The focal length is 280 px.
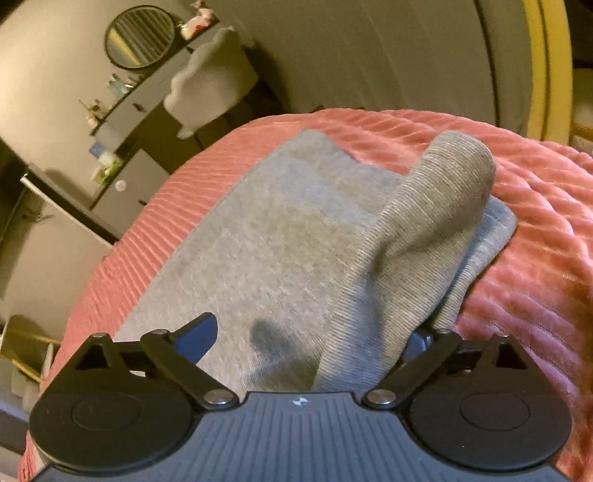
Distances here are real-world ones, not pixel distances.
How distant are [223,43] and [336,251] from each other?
1123mm

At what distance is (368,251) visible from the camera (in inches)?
4.63

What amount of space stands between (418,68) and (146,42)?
1446 mm

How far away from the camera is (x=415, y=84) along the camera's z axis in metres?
0.765

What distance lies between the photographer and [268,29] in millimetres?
928

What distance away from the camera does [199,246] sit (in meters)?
0.252

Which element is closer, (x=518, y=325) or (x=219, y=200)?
(x=518, y=325)

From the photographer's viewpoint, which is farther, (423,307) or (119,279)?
(119,279)

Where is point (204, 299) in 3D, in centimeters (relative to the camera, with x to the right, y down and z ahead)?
(-7.7, 3.6, 20.9)

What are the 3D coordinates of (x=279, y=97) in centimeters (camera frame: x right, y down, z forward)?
(-12.4, -86.9, 137.9)

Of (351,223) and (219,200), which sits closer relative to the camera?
(351,223)

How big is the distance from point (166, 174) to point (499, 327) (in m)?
1.408

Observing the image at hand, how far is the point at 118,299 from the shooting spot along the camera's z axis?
312mm

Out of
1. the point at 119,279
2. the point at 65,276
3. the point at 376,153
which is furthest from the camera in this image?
the point at 65,276

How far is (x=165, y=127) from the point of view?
114.4cm

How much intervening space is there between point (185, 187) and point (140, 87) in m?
1.063

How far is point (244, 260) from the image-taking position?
8.23 inches

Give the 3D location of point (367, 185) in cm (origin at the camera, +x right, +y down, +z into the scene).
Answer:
(4.9, -5.0, 19.7)

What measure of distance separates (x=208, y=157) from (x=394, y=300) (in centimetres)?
37.2

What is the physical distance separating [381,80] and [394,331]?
1037mm

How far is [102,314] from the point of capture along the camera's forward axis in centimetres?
32.2

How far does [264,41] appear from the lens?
1.022m

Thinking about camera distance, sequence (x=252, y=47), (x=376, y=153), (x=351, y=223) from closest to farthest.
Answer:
(x=351, y=223) → (x=376, y=153) → (x=252, y=47)
